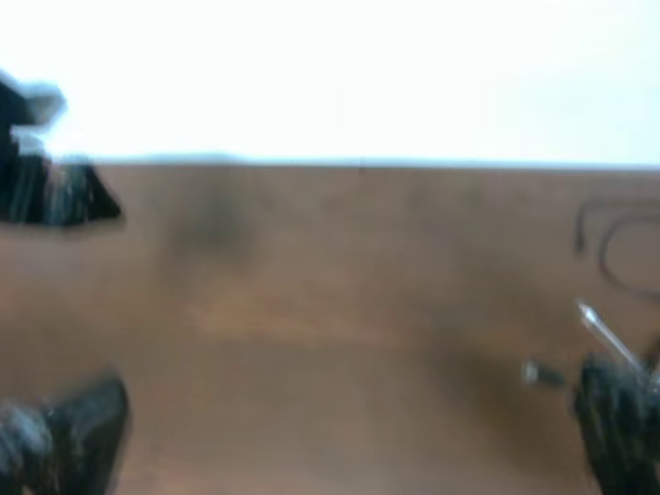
* **the spot at pixel column 495, row 297 depth from viewpoint:** 0.574 meters.
* **distance camera to the spot at pixel column 255, row 475:** 0.462 meters.
* **estimated 3D distance, the spot at pixel column 255, row 475 to the spot at pixel column 613, row 147:** 0.693 meters.
* **depth reading for the spot at pixel column 140, row 143:** 0.824 meters.
* **the spot at pixel column 195, row 153 observed depth:** 0.822 meters.
* **closest between the spot at pixel column 59, row 355 and the spot at pixel column 613, row 147:** The spot at pixel column 59, row 355.
* **the spot at pixel column 132, row 76 depth (from camera):** 0.720 meters.
